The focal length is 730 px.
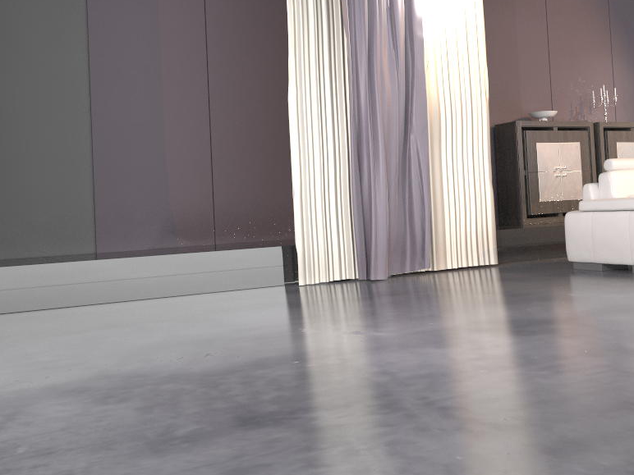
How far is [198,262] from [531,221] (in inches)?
147

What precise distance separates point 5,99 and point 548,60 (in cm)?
564

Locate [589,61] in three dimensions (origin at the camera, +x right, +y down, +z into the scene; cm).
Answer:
(319, -206, 831)

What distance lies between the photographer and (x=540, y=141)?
7463 mm

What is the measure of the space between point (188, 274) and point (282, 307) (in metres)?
1.18

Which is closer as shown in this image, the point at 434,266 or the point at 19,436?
the point at 19,436

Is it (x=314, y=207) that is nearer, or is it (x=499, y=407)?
(x=499, y=407)

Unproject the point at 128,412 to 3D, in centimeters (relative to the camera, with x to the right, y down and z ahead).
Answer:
(-55, 51, 220)

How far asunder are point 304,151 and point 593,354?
327 cm

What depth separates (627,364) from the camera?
2433 mm

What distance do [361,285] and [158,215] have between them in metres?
1.97

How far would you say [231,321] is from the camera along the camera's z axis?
12.7 feet

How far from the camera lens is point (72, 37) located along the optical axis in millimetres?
5888

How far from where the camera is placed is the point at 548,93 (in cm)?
804

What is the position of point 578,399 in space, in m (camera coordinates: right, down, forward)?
(0.73, 0.45, 2.05)

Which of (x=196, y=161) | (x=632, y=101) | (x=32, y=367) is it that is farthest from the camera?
(x=632, y=101)

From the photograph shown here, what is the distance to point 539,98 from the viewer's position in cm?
798

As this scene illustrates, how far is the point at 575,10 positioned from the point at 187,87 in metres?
4.75

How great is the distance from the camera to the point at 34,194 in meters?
5.80

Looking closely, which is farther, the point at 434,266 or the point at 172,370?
the point at 434,266

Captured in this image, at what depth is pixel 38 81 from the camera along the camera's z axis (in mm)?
5786

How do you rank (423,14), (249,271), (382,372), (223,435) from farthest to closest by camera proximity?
(423,14), (249,271), (382,372), (223,435)

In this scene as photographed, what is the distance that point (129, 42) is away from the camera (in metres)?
6.06
